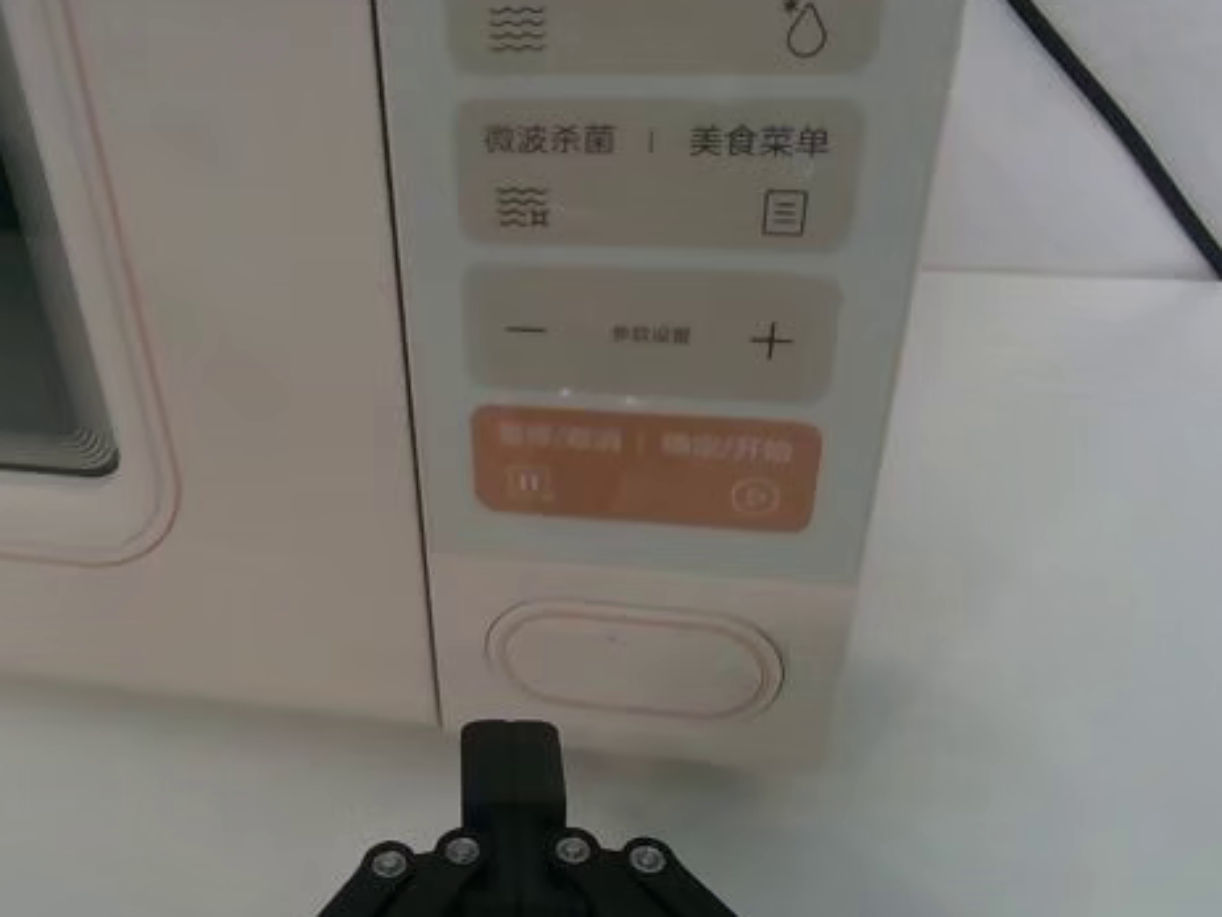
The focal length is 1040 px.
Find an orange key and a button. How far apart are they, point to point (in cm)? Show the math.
Orange key: at (643, 465), depth ≈ 18.1 cm
Button: at (643, 662), depth ≈ 20.5 cm
Offset in the image plane ≈ 4.1 cm
Depth offset = 20.5 − 18.1 = 2.4 cm
Straight-line distance = √(offset in the image plane² + depth offset²) = √(4.1² + 2.4²) = 4.8 cm
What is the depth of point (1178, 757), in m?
0.228
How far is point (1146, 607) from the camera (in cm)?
26.9
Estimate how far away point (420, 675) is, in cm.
22.0
